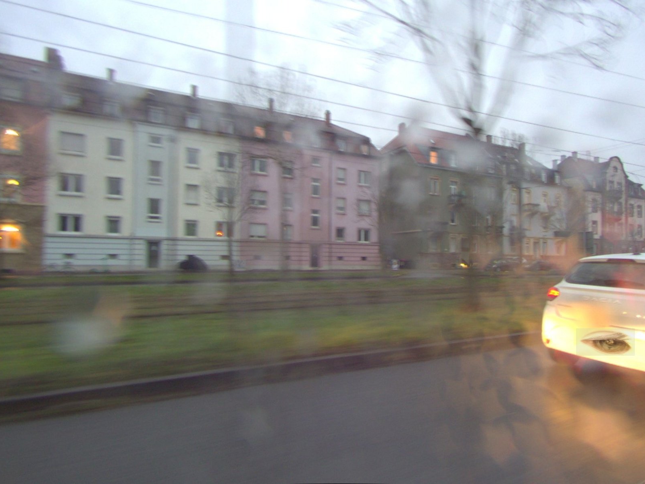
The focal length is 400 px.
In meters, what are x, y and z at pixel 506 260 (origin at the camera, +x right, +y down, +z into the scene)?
(12.04, 1.15, 25.22)

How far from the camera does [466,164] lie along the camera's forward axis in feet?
25.0

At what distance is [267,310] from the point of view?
9.10 metres

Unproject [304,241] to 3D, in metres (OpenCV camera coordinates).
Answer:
(-1.74, -0.04, 40.45)

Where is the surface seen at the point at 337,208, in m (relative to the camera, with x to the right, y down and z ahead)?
(1.65, -3.46, 42.71)

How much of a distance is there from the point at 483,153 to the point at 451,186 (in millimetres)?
45081

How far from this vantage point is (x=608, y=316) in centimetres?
388

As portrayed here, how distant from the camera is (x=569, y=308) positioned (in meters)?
4.22

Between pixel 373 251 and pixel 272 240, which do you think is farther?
pixel 373 251

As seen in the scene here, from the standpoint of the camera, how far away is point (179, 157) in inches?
1412

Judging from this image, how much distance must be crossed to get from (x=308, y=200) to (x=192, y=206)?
11.2 meters

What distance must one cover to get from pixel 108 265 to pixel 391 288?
2718cm

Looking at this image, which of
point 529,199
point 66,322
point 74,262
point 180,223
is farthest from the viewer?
point 529,199

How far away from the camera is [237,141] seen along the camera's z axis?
17.4 feet

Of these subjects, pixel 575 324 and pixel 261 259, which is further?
pixel 261 259

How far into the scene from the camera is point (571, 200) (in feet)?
210

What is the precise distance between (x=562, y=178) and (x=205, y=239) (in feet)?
196

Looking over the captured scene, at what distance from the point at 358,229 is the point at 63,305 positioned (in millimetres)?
35110

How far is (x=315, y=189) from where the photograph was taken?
41141 mm

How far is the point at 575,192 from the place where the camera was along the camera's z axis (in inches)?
2491

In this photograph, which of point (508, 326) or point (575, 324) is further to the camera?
point (508, 326)

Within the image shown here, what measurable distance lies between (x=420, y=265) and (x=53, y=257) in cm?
3593

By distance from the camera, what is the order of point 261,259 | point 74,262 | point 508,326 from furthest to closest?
point 261,259
point 74,262
point 508,326
